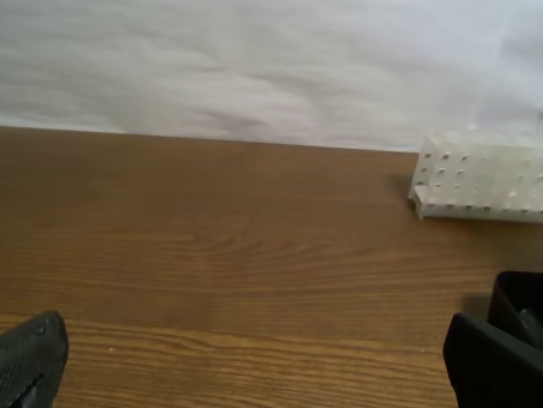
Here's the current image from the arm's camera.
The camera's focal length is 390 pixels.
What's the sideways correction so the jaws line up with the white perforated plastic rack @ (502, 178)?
0.262 meters right.

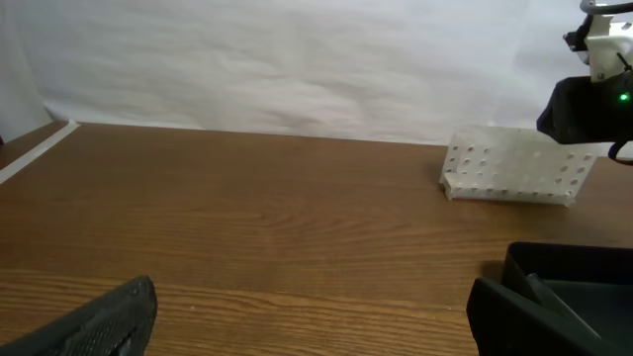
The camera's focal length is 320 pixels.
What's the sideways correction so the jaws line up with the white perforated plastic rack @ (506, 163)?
0.249 meters right.

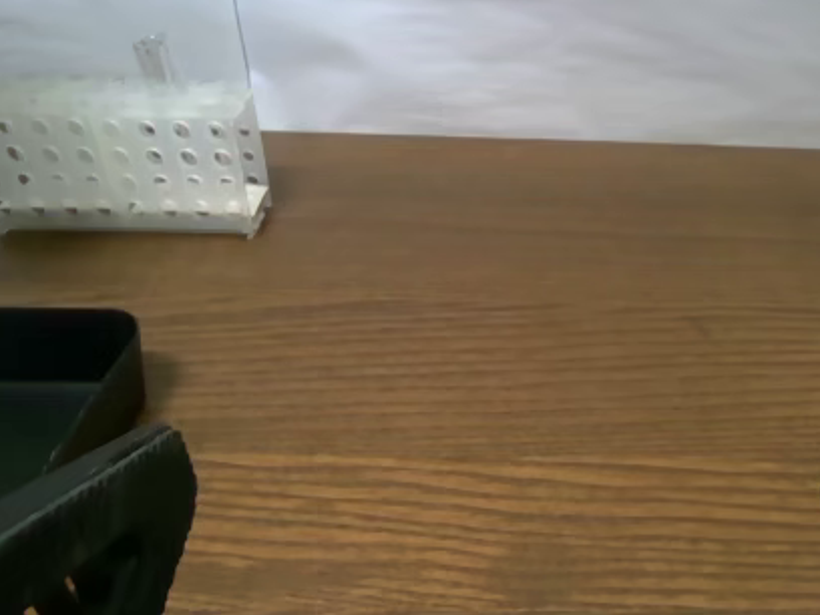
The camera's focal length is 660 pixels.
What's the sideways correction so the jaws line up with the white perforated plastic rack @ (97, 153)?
0.277 meters left.

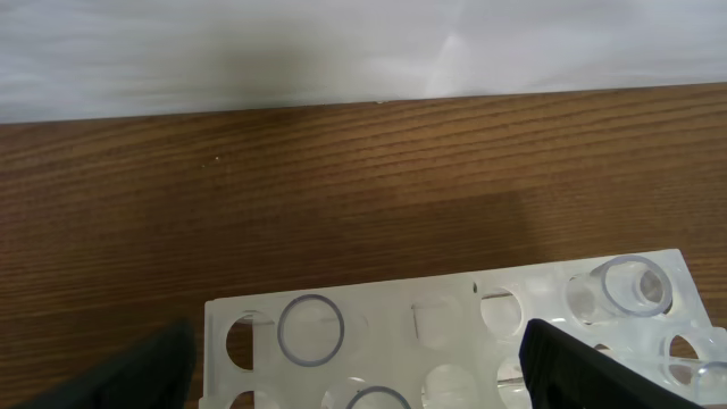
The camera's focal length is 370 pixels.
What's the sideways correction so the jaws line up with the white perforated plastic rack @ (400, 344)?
0.014 meters right.

